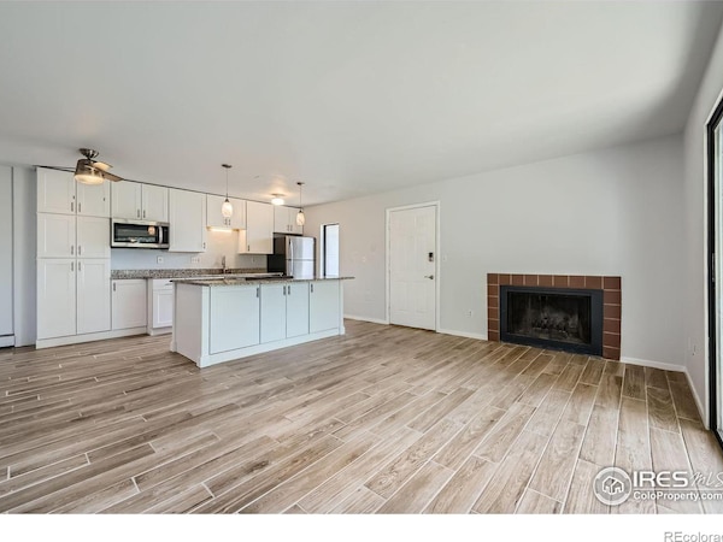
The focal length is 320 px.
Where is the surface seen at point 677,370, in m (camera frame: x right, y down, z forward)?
(3.19, 1.00, 3.34)

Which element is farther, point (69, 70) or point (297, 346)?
point (297, 346)

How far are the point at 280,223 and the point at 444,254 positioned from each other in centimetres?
359

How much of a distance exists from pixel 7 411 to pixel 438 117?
4087mm

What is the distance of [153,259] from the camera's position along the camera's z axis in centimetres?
545

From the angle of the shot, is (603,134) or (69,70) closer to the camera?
(69,70)

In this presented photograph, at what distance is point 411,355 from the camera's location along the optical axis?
12.6 ft

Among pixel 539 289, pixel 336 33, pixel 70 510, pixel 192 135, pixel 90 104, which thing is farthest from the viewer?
pixel 539 289

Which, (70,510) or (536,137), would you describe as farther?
(536,137)

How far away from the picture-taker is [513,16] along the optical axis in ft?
5.64

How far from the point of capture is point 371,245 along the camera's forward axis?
606 centimetres

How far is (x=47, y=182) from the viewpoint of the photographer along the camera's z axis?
421cm

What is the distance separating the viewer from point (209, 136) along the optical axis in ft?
10.6

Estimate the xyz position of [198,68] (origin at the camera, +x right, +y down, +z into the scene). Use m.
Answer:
(-1.08, -1.34, 2.12)

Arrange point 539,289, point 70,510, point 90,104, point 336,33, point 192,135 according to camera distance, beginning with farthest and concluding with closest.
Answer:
point 539,289
point 192,135
point 90,104
point 336,33
point 70,510

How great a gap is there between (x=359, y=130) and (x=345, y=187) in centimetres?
228

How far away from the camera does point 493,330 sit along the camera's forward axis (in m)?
4.52

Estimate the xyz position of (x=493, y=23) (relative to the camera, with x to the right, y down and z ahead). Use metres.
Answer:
(0.71, -1.34, 1.77)

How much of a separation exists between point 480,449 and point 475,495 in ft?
1.37

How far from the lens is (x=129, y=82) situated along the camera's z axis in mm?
2265

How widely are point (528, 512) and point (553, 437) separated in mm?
789

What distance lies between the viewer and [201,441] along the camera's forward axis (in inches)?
77.6

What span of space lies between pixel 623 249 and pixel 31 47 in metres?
5.24
